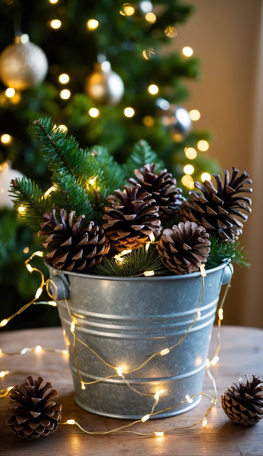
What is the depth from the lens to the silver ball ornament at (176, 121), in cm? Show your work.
Opposite edges: (157, 98), (187, 134)
Physical size parallel to the image plane ≈ 15.6 cm
Size in pixels = √((187 − 157)² + (134 − 98)²) = 47 px
Focal length ≈ 430 px
Distance from the camera = focal length × physical size ÷ size in pixels = 430 × 15.6 ÷ 47 = 142.7 cm
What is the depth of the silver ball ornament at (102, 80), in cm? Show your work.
Opposite edges: (101, 55), (101, 102)
Physical size parallel to the image plane ≈ 14.4 cm
Size in pixels = 102 − 55 = 47 px
Distance from the camera = focal length × physical size ÷ size in pixels = 430 × 14.4 ÷ 47 = 131.7 cm
